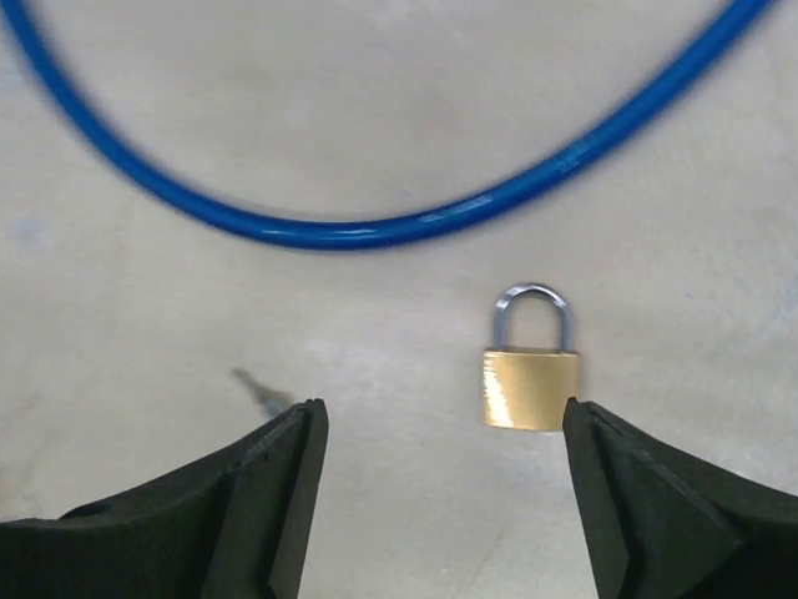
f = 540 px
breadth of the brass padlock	38 mm.
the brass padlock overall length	60 mm.
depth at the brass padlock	215 mm.
